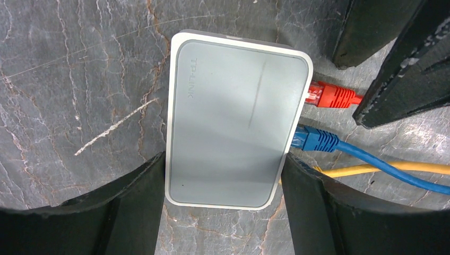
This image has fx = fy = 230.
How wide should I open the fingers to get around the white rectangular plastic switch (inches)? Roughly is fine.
3 inches
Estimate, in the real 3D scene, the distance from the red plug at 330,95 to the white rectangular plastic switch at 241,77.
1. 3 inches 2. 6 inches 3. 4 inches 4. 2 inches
4
